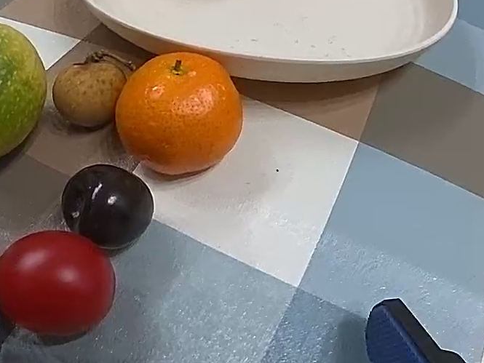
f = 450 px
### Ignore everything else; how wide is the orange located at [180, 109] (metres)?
0.039

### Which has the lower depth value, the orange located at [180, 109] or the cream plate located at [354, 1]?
orange

